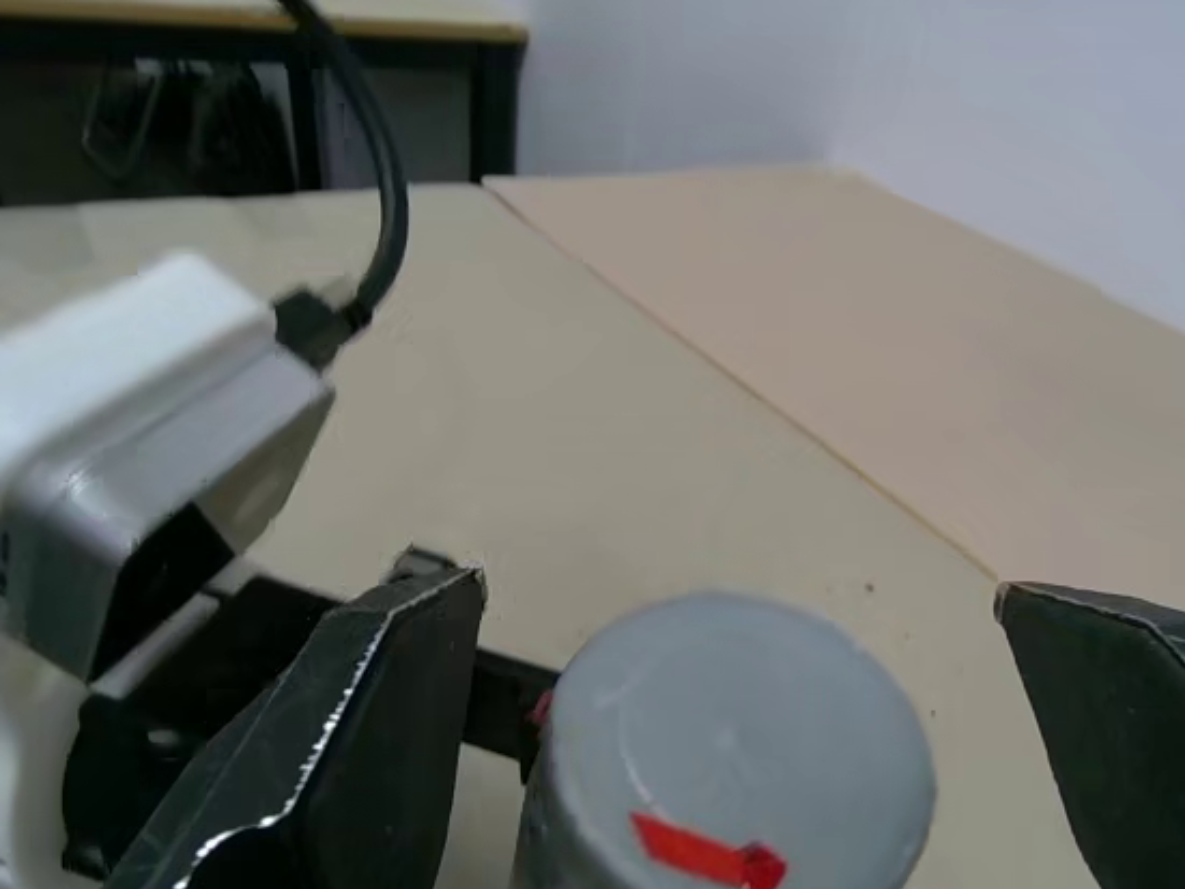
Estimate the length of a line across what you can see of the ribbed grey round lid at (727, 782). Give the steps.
Physical size ≈ 4.4 cm
Endpoints: (541, 741), (930, 827)
Size in pixels = √((930 - 541)² + (827 - 741)²) = 398 px
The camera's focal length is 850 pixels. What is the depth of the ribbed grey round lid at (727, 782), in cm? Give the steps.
Distance = focal length · physical size / size in pixels = 850 · 4.4 / 398 = 9.4 cm
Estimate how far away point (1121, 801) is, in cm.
7.6
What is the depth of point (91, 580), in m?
0.099
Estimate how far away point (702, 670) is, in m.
0.103
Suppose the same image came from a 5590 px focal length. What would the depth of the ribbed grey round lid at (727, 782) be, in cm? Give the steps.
Distance = focal length · physical size / size in pixels = 5590 · 4.4 / 398 = 61.8 cm
